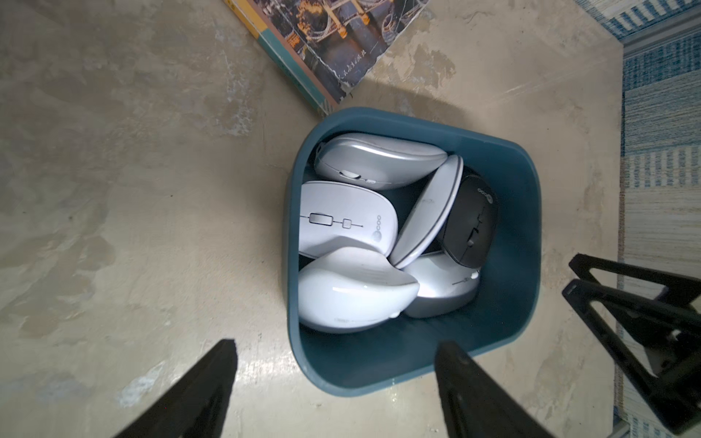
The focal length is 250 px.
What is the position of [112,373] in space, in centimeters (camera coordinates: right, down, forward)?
(-13.4, 9.0, 14.5)

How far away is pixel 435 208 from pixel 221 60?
7.42 inches

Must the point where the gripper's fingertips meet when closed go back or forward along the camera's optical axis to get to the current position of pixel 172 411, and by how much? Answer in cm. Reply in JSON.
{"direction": "back", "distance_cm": 3.6}

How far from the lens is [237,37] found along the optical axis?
17.5 centimetres

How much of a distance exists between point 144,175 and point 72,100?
0.049 metres

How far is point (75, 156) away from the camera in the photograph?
13.8cm

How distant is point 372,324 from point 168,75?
20.6 centimetres

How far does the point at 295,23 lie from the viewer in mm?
179

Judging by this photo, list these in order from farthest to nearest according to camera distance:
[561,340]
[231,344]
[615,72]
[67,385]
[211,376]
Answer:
[615,72], [561,340], [67,385], [231,344], [211,376]

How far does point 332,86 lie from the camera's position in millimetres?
192

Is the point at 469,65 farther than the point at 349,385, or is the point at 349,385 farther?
the point at 469,65

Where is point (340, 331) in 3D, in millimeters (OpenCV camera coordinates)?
(1, 82, 179)

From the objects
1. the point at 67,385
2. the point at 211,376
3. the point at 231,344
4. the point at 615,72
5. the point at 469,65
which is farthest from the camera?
the point at 615,72

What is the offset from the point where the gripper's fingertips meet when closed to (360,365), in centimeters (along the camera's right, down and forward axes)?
(1.4, 4.6, 6.9)

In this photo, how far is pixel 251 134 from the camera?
180 millimetres

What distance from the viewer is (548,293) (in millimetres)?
364

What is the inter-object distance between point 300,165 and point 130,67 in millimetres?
123

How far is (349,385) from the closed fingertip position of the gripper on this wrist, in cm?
6.6

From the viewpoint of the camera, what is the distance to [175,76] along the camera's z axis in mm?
159

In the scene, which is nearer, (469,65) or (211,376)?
(211,376)

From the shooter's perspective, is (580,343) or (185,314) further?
(580,343)

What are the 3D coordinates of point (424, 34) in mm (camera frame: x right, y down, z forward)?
(87, -171, 251)

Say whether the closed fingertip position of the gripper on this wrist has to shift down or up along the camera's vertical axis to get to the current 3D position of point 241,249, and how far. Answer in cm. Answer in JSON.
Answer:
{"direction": "up", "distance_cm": 2.6}

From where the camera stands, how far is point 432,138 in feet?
0.615

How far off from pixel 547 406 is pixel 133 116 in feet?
1.928

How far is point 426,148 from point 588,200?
427 millimetres

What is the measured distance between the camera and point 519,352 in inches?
13.11
